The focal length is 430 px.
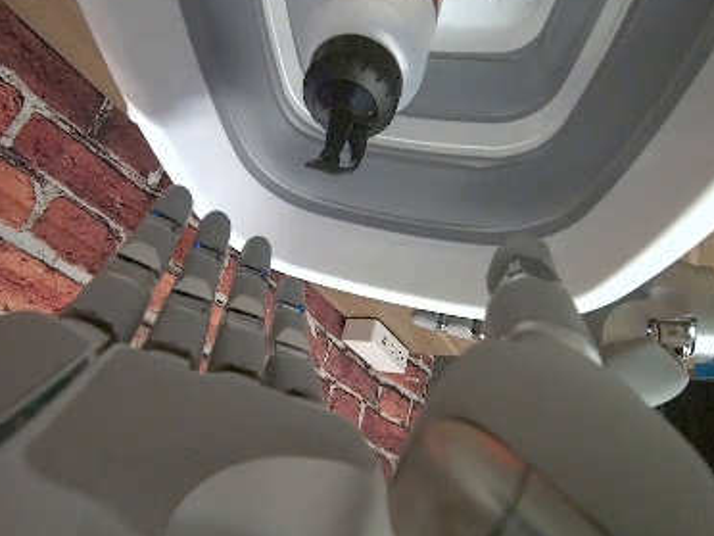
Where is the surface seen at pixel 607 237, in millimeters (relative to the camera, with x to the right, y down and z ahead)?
(114, -13, 217)

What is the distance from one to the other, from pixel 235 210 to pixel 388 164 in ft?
0.354

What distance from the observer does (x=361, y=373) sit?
870mm

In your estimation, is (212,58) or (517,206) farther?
(517,206)

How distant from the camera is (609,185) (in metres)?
0.223

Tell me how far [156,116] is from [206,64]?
40 mm

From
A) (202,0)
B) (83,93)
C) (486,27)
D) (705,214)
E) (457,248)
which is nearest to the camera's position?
(705,214)

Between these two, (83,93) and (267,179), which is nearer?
(267,179)

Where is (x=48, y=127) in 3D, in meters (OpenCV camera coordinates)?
(-0.339, -0.143, 0.427)

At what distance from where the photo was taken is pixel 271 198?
0.277m

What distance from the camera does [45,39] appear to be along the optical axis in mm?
421

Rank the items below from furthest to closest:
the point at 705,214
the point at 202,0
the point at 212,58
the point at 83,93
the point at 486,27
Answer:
the point at 83,93, the point at 486,27, the point at 212,58, the point at 202,0, the point at 705,214

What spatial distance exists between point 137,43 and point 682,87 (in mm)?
211

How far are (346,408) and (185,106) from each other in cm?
70.3

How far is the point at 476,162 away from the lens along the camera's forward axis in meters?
0.286

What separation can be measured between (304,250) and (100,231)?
0.322 metres

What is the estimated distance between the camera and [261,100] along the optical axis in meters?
0.259

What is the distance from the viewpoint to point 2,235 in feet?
1.257

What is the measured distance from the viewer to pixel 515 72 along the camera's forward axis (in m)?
0.298

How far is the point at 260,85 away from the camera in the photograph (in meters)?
0.253

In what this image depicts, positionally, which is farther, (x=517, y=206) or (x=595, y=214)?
(x=517, y=206)

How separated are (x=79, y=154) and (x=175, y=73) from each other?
0.353 metres

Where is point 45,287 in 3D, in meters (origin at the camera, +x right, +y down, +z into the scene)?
(-0.331, 0.018, 0.410)
